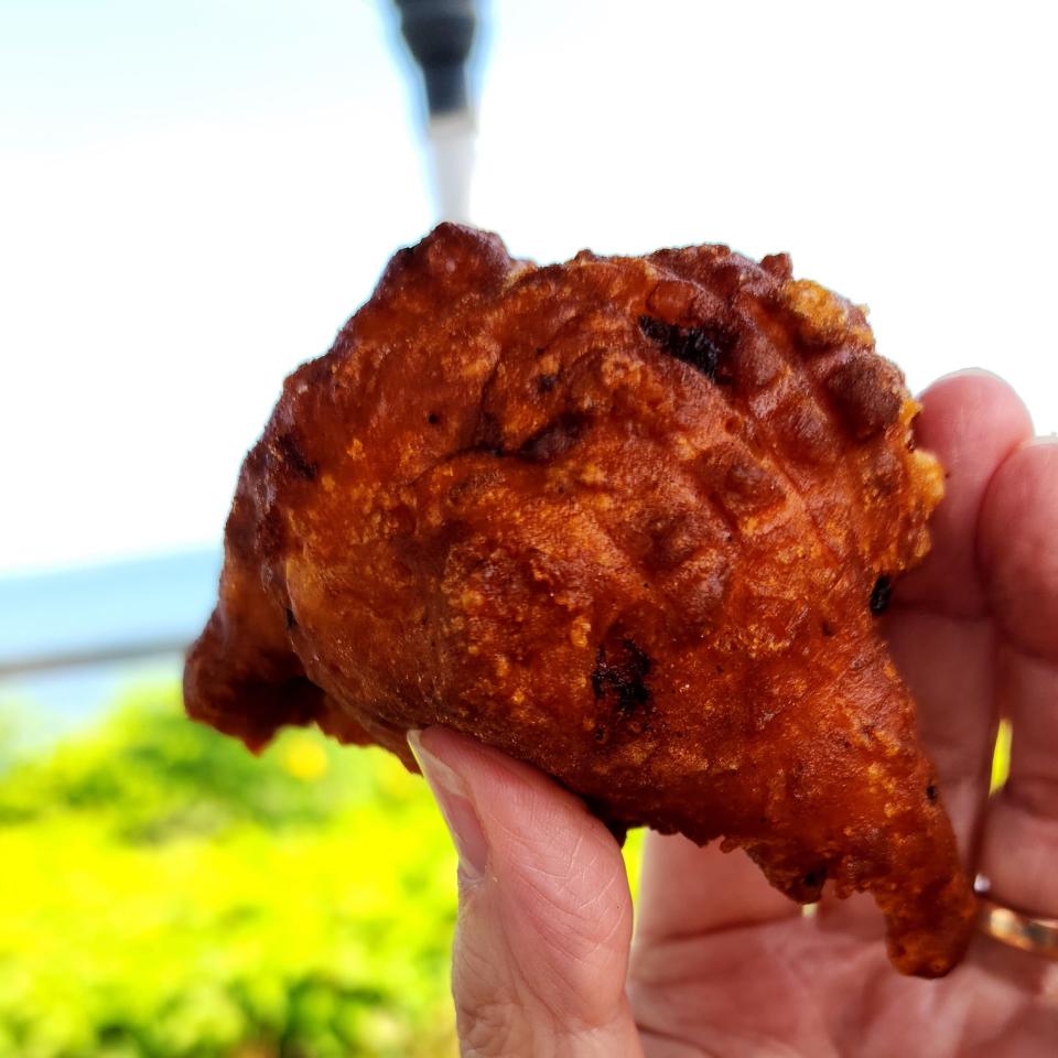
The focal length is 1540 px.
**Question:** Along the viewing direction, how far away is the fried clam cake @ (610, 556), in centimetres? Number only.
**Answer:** 14.2

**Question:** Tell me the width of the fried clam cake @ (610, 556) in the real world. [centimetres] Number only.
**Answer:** 7.3

